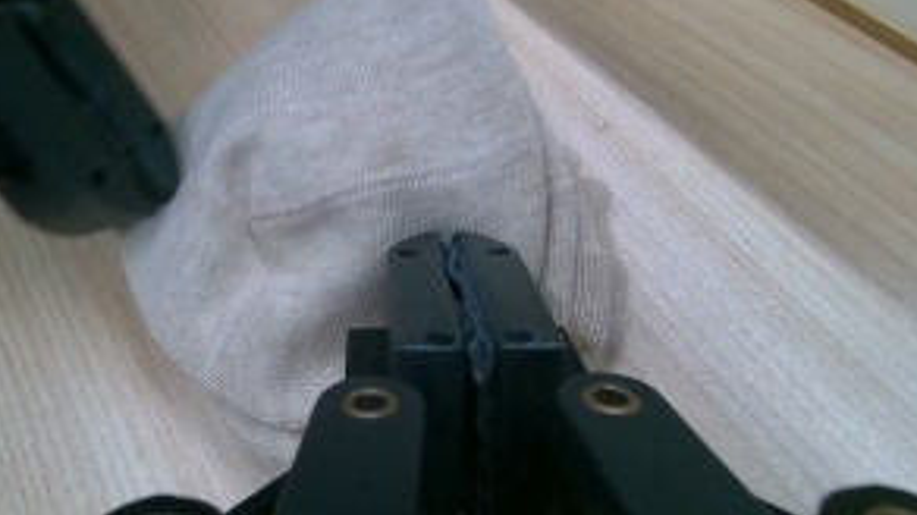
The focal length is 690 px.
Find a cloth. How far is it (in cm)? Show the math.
Location: (362, 139)
Opposite edges: (166, 350), (542, 122)
Size in pixels = √((542 − 166)² + (350 − 122)²) = 440 px
Real size ≈ 6.4 cm
Depth = focal length × real size ÷ size in pixels = 690 × 6.4 ÷ 440 = 10.0 cm
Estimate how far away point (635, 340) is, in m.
0.12
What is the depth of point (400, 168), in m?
0.10
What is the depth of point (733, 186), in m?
0.13
